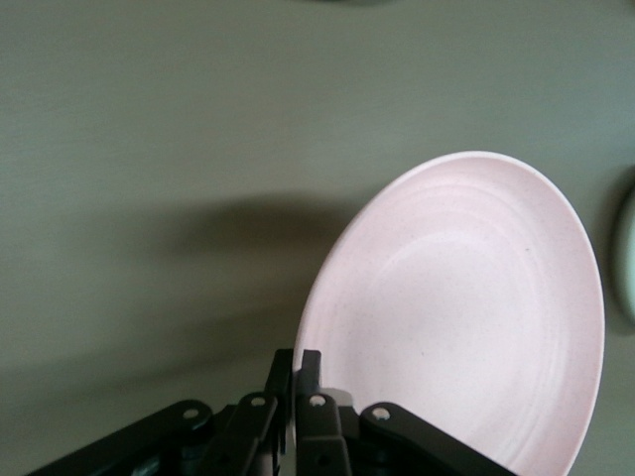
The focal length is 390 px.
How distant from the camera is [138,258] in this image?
0.695 feet

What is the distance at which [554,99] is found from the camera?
0.34m

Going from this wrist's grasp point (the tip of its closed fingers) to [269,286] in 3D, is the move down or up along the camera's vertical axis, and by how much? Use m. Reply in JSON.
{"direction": "up", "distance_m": 0.034}

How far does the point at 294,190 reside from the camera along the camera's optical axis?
247mm

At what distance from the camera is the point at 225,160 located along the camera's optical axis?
0.23 m

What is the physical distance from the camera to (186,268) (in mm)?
223

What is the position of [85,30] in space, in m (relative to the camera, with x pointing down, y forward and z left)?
(-0.107, 0.191, 0.118)

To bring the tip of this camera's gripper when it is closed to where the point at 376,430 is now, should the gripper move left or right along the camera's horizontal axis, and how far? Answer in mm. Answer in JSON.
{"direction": "right", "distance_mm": 26}

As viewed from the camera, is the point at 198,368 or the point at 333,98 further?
the point at 333,98

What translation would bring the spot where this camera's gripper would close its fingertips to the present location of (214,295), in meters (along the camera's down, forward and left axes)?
(-0.030, 0.068, 0.054)

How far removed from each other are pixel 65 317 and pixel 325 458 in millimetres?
177

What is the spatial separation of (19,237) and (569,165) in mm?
429

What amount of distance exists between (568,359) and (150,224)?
0.805 ft

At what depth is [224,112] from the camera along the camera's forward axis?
0.735ft

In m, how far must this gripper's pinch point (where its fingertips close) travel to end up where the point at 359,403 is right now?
0.03

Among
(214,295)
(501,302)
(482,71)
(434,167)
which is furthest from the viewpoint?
(482,71)

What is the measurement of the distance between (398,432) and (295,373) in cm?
4.9

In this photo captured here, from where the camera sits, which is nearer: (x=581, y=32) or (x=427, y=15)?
(x=427, y=15)

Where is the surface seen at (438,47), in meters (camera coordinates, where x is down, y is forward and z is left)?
(-0.146, 0.285, -0.088)

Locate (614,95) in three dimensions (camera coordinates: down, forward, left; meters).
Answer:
(-0.147, 0.383, -0.295)

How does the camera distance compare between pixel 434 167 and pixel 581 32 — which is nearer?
pixel 434 167

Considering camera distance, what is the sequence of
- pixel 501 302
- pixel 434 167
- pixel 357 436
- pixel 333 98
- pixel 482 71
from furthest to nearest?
pixel 482 71, pixel 333 98, pixel 501 302, pixel 434 167, pixel 357 436

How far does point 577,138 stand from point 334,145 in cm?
26.3

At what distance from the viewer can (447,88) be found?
0.29 metres

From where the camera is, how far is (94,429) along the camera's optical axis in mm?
211

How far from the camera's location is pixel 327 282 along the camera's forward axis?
0.16 m

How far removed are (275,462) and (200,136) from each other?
0.567ft
